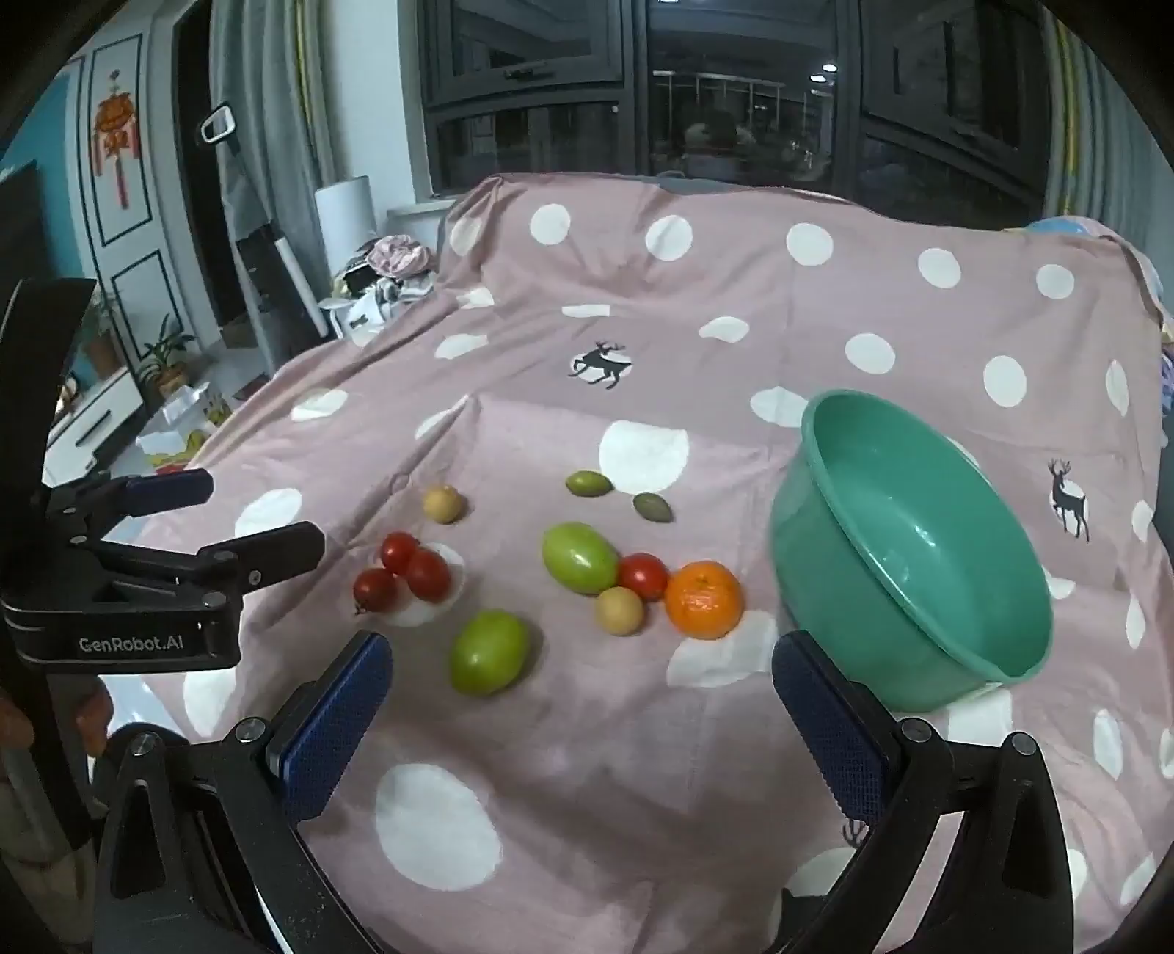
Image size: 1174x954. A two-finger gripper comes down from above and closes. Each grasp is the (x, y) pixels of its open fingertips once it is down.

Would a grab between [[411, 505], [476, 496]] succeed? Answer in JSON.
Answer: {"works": false, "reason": "blocked"}

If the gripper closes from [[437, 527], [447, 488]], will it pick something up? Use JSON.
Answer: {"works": true}

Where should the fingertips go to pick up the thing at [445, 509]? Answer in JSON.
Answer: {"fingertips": [[431, 535], [453, 481]]}

